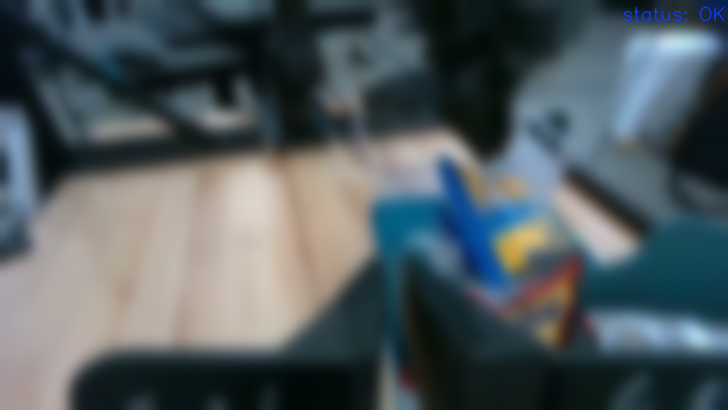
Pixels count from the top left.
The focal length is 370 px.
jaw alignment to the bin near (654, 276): right 0.225m, down 0.100m
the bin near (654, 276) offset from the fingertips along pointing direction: 0.161m
